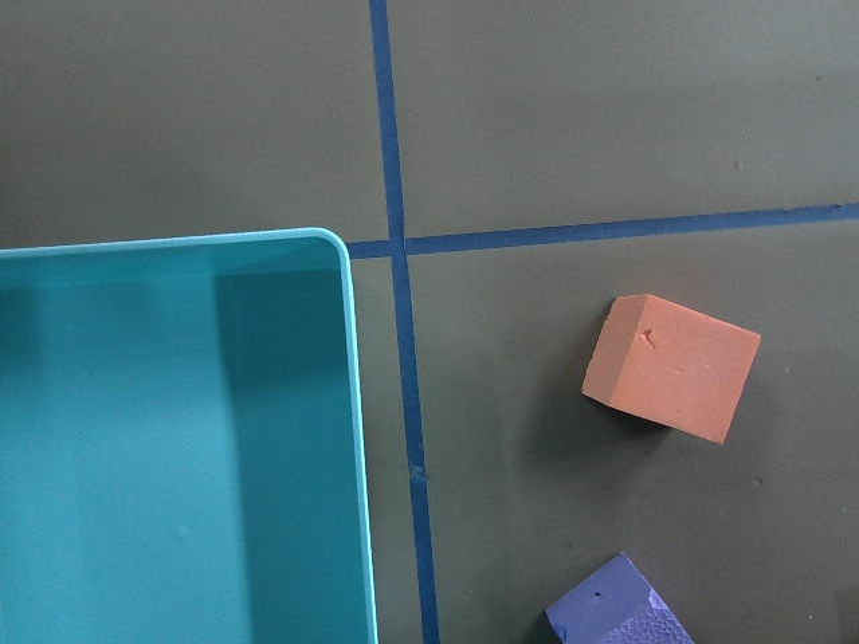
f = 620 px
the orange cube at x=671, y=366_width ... 8 cm.
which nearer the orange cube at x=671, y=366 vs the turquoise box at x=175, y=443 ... The orange cube.
